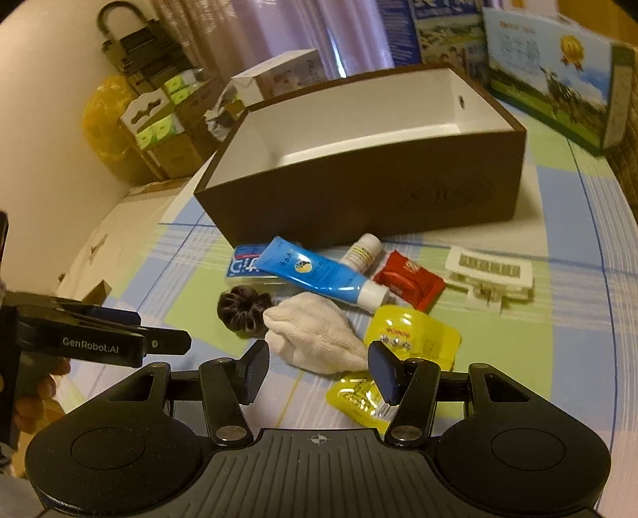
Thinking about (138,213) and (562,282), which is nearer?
(562,282)

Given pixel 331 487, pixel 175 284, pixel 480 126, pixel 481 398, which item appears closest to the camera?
pixel 331 487

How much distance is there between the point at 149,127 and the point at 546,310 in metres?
1.390

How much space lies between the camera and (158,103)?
1234mm

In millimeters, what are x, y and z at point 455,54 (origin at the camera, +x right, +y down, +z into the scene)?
(247, -398, 385)

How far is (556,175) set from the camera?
11.64 inches

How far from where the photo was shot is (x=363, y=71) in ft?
3.977

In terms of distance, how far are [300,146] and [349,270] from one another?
12.17 inches

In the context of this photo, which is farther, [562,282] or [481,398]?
[562,282]

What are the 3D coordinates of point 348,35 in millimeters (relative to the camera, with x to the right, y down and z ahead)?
(144, -1142, 1075)

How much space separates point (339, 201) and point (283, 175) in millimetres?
60

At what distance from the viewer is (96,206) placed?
131.9 centimetres

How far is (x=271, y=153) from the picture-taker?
19.59 inches

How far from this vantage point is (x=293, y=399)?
0.248m

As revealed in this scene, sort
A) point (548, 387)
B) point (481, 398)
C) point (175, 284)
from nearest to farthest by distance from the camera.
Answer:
1. point (481, 398)
2. point (548, 387)
3. point (175, 284)

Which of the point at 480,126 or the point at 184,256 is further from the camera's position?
the point at 184,256

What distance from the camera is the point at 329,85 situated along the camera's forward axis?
0.393 meters

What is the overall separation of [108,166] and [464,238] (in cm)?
179.9

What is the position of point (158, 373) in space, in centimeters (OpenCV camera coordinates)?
(-4.7, 2.9, 7.5)

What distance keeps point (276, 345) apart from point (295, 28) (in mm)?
1572

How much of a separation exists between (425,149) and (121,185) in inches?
70.31

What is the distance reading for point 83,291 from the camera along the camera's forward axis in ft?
3.441

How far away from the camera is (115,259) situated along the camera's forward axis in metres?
1.071
